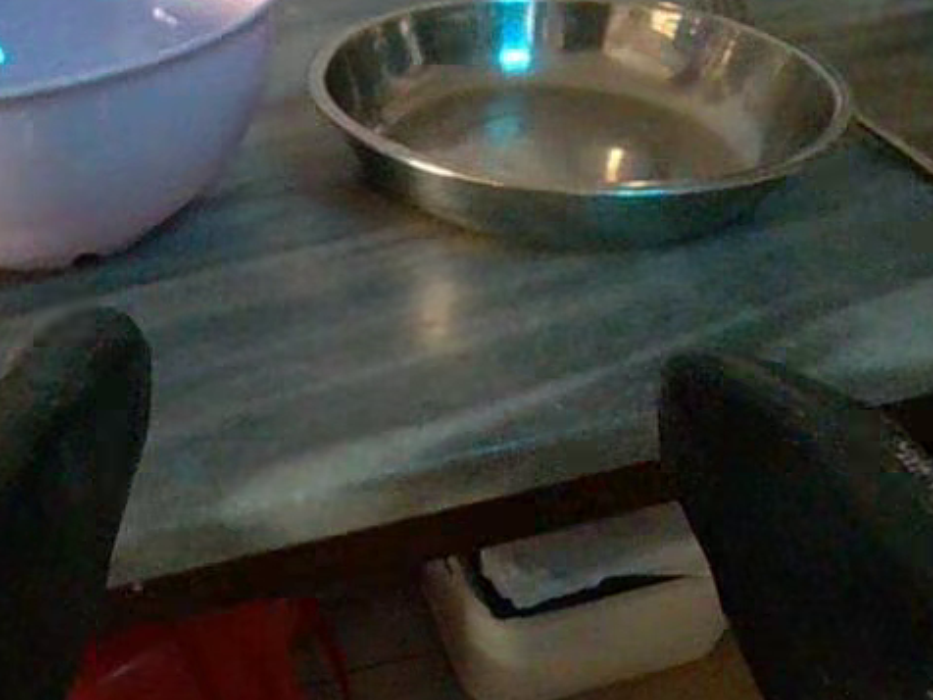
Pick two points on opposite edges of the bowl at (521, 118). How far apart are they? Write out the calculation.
Actual size: about 13.4 cm
Endpoints: (320, 107), (837, 137)
Size in the image = sqrt((837 - 320)^2 + (137 - 107)^2) = 518 px
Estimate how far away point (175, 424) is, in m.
0.169
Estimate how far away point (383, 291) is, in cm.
20.0
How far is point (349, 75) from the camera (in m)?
0.262
